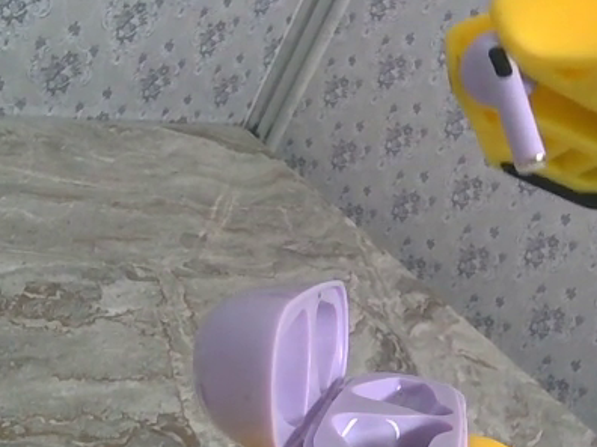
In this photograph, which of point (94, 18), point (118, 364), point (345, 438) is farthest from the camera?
point (94, 18)

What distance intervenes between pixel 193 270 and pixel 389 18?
446 mm

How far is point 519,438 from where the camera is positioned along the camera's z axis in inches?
20.16

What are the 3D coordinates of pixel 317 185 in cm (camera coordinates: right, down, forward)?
(2.9, -5.3, 86.0)

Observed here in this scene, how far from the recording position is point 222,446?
14.50 inches

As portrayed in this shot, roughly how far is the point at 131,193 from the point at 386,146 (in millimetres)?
357

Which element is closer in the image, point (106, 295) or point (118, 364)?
point (118, 364)

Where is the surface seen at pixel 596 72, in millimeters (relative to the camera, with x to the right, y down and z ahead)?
(55, -28, 107)

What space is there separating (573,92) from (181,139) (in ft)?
2.051

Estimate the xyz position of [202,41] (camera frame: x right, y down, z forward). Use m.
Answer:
(-0.111, -0.214, 0.728)

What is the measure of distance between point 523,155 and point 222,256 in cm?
45.2

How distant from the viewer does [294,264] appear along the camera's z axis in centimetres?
59.0

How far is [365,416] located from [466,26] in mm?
87

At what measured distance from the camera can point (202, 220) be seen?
22.78 inches

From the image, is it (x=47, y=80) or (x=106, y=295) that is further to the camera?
(x=47, y=80)

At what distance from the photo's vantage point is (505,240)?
69.8 cm

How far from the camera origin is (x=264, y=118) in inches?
34.52

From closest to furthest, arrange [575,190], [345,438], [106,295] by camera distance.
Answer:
[345,438], [575,190], [106,295]

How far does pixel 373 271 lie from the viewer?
0.652 meters

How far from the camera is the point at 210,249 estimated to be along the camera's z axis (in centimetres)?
54.4

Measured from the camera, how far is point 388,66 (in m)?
0.773

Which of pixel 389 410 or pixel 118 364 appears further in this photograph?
pixel 118 364

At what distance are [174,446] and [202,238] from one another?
23.3 cm
